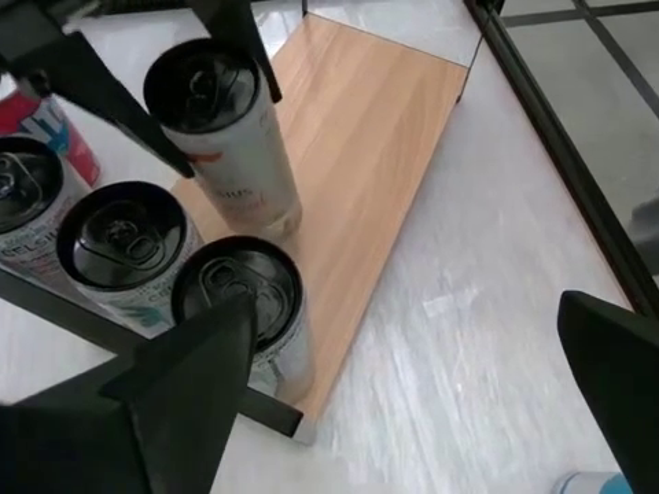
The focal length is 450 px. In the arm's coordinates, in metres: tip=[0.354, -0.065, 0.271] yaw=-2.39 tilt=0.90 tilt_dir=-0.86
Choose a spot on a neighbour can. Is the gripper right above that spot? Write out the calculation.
Neighbour can: pixel (240, 262)
Going straight down, the gripper lands at: (359, 449)
Offset right in the picture ~ -0.061 m
Offset up in the picture ~ 0.053 m
Picture right, in the arm's axes = (cos(yaw), sin(yaw)) = (cos(-2.39), sin(-2.39)) = (-0.731, -0.683)
Picture up, in the arm's axes = (-sin(yaw), cos(yaw)) = (0.683, -0.731)
Move = offset right * picture right + offset up * picture up = -0.061 * (-0.731, -0.683) + 0.053 * (0.683, -0.731) = (0.081, 0.003) m
Target = tip + move = (0.354, -0.065) + (0.081, 0.003) = (0.435, -0.062) m
Distance to move = sqrt(0.081**2 + 0.003**2) = 0.081 m
Lined up (within 0.02 m)? 0.081 >= 0.02, so no
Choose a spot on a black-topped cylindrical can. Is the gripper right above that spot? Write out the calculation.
Black-topped cylindrical can: pixel (6, 190)
Going straight down, the gripper lands at: (359, 449)
Offset right in the picture ~ -0.171 m
Offset up in the picture ~ 0.083 m
Picture right, in the arm's axes = (cos(yaw), sin(yaw)) = (cos(-2.39), sin(-2.39)) = (-0.731, -0.683)
Picture up, in the arm's axes = (-sin(yaw), cos(yaw)) = (0.683, -0.731)
Move = offset right * picture right + offset up * picture up = -0.171 * (-0.731, -0.683) + 0.083 * (0.683, -0.731) = (0.182, 0.056) m
Target = tip + move = (0.354, -0.065) + (0.182, 0.056) = (0.536, -0.009) m
Distance to move = sqrt(0.182**2 + 0.056**2) = 0.190 m
Lined up (within 0.02 m)? 0.190 >= 0.02, so no
